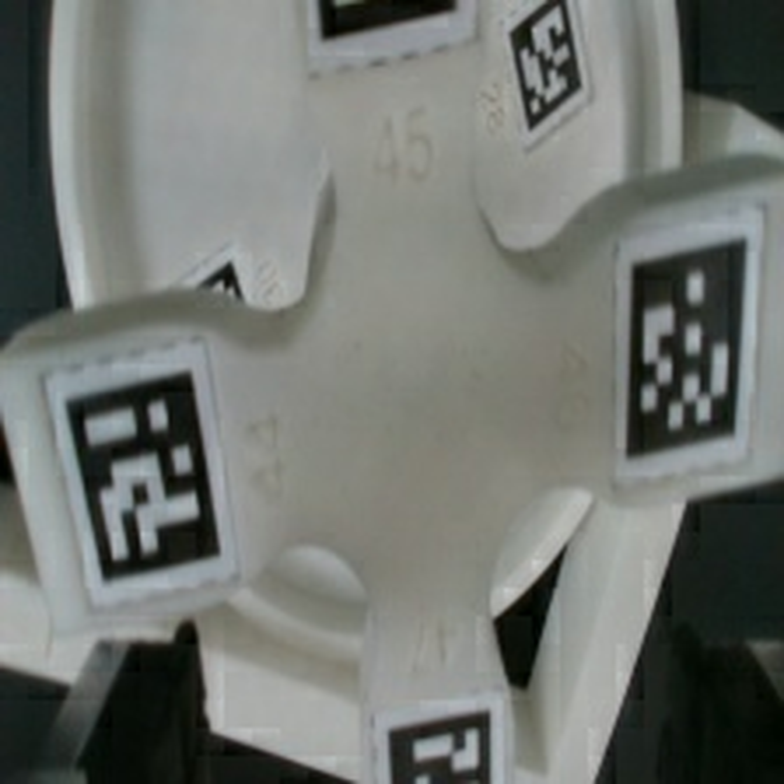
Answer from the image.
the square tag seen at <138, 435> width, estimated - 2.4 cm
